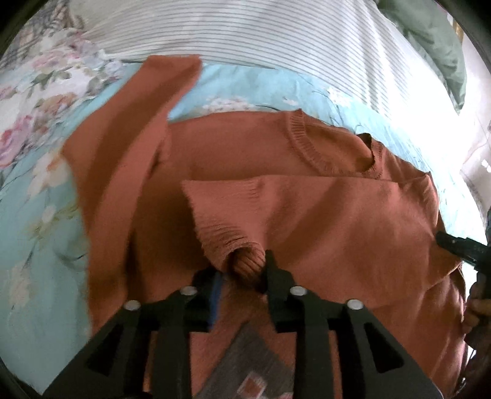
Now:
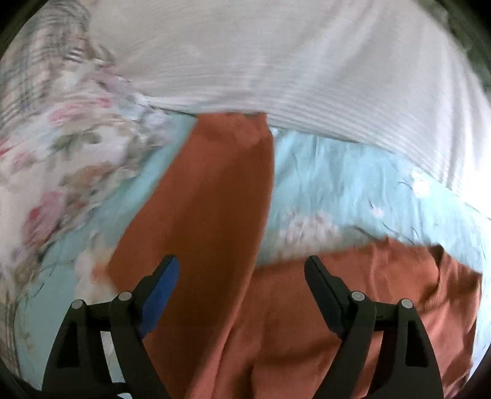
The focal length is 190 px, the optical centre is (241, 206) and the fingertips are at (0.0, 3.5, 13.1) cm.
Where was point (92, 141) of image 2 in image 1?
[64, 77]
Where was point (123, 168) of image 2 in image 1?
[84, 97]
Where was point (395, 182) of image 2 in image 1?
[309, 90]
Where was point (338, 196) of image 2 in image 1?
[253, 90]
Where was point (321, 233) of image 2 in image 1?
[238, 107]
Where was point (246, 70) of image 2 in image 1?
[185, 24]
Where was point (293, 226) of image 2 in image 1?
[215, 103]
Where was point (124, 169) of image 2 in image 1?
[85, 97]
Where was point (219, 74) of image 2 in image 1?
[165, 29]
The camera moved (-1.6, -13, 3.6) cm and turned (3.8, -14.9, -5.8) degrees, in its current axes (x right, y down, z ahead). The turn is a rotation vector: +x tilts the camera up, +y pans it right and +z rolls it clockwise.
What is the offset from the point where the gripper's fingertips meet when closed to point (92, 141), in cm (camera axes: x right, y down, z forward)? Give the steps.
In image 1: (64, 77)
Lens distortion: too large to triangulate
Estimated depth ≈ 19.9 cm
Right of the camera ≈ -21.4 cm
Down from the camera ≈ -9.3 cm
From the fingertips = (right, down, depth) - fingertips = (-21.4, -9.3, 19.9) - (0.0, 3.5, 13.1) = (-21.4, -12.8, 6.8) cm
Would the fingertips close on that exact spot? no
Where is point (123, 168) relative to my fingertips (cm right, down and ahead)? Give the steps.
In image 1: (84, 97)
Lens distortion: too large to triangulate
Estimated depth ≈ 21.3 cm
Right of the camera ≈ -15.6 cm
Down from the camera ≈ -4.9 cm
From the fingertips = (right, down, depth) - fingertips = (-15.6, -4.9, 21.3) - (0.0, 3.5, 13.1) = (-15.6, -8.4, 8.2) cm
Would the fingertips close on that exact spot? no
